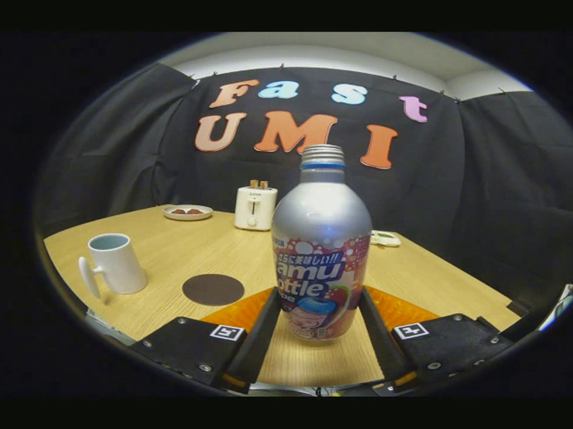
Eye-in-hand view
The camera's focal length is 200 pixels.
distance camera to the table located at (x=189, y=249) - 413 mm
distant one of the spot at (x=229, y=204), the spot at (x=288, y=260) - The spot at (x=229, y=204)
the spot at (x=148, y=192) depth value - 806 mm
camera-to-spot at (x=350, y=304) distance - 117 mm
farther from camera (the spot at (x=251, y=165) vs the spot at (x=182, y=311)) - The spot at (x=251, y=165)
